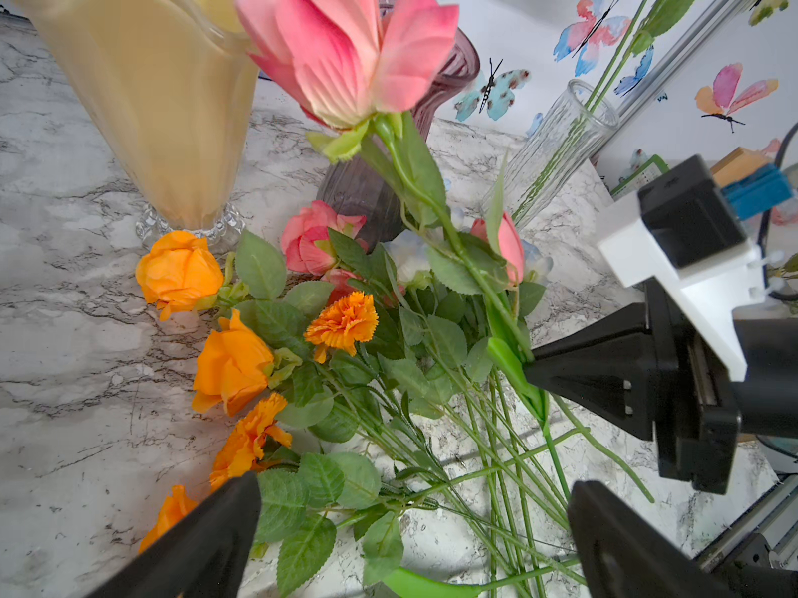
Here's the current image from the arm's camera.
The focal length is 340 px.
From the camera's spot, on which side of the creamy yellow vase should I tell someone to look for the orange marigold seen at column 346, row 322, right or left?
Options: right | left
right
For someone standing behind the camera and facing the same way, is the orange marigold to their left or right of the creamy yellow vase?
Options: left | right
right
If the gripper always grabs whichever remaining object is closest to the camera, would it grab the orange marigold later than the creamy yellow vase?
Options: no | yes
yes
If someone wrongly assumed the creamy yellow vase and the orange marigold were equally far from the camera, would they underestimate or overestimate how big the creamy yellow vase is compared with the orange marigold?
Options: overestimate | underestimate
overestimate
